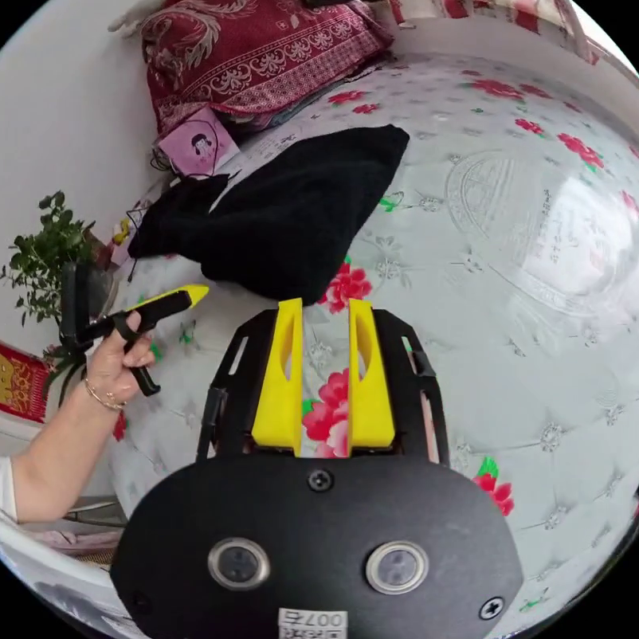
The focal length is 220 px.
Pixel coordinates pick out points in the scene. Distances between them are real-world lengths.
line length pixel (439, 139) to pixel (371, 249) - 37 cm
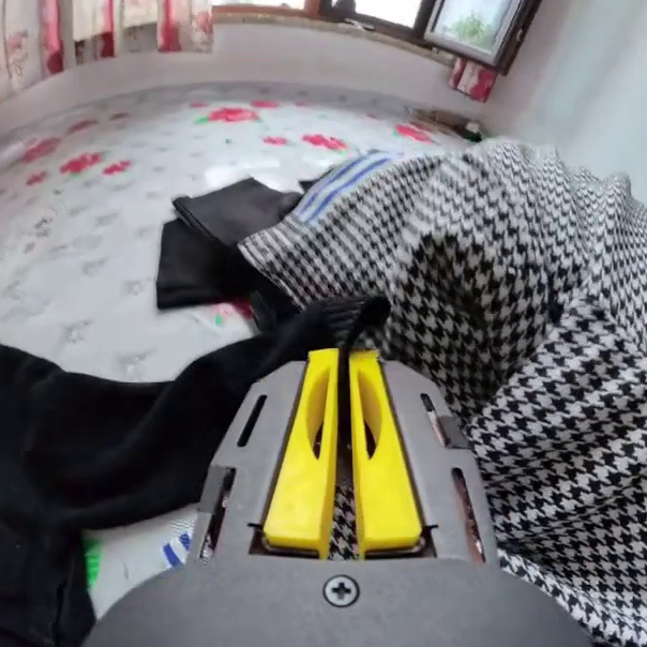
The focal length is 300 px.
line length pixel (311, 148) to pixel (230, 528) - 111 cm
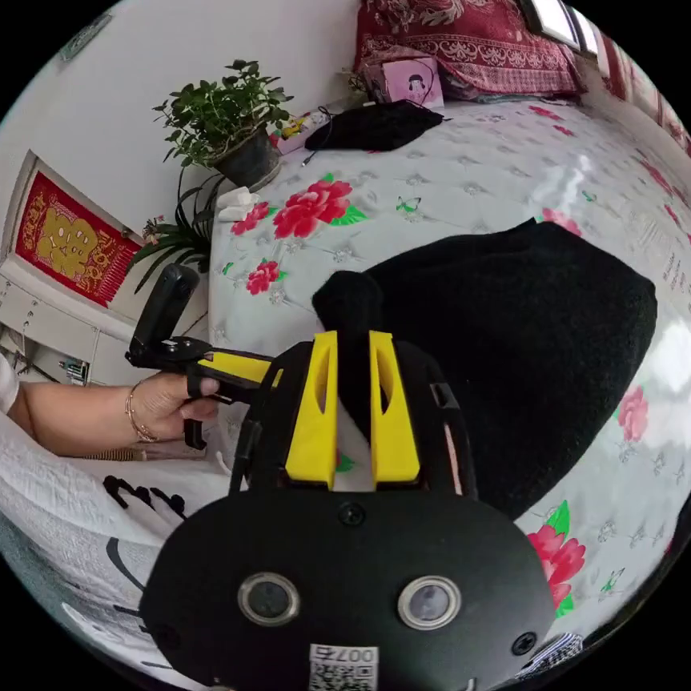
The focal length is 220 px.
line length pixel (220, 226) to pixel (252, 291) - 43 cm
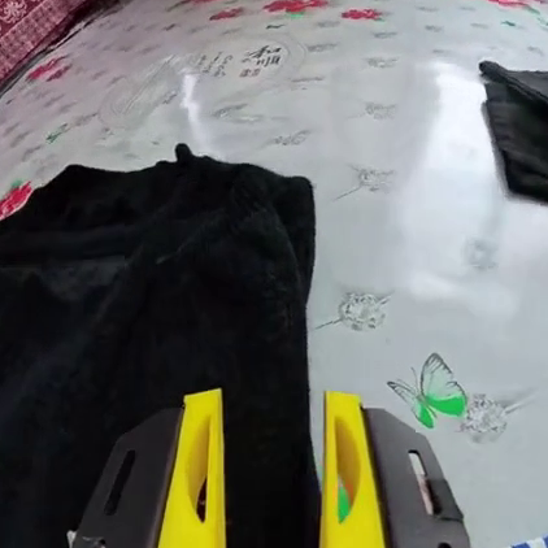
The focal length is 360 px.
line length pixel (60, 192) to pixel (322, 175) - 34 cm
